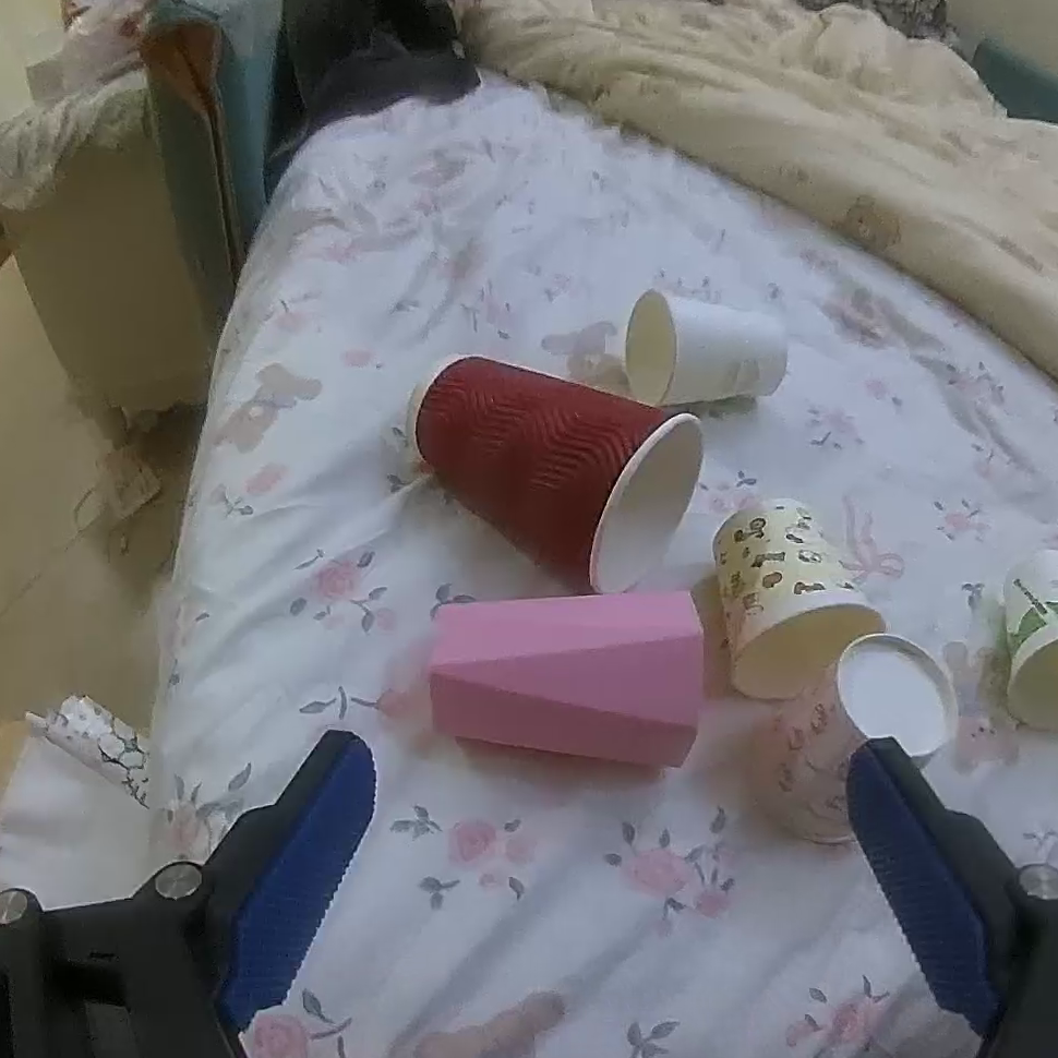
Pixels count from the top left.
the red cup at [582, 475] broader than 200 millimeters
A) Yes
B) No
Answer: B
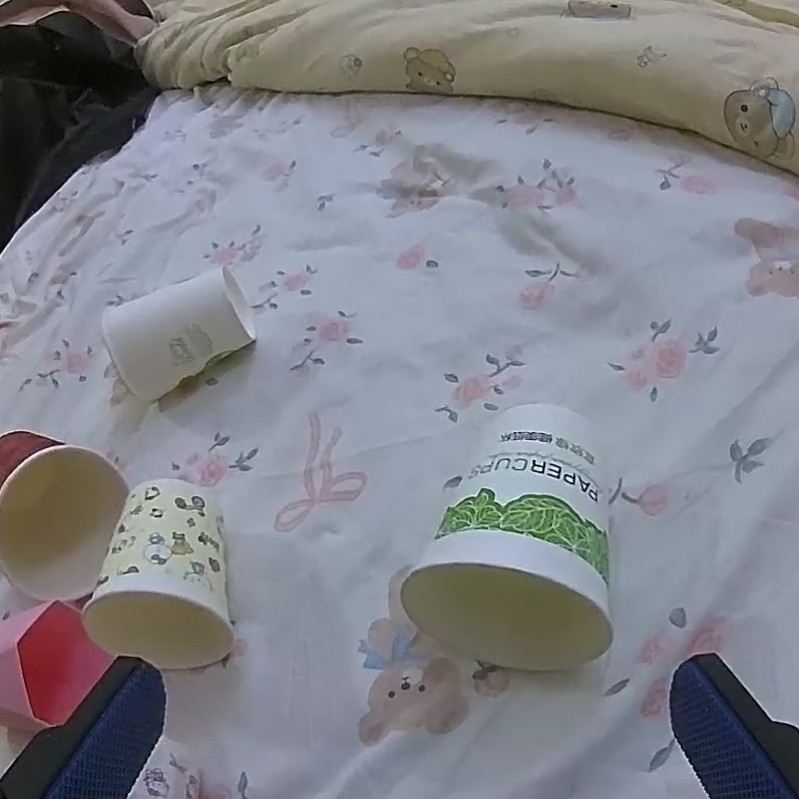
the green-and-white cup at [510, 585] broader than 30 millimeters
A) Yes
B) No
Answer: A
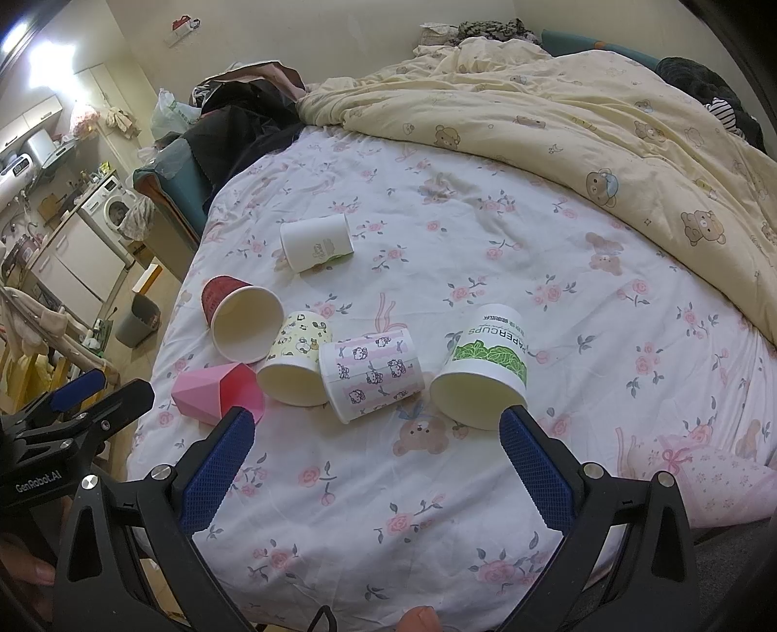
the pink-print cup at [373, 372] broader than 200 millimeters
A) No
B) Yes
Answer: A
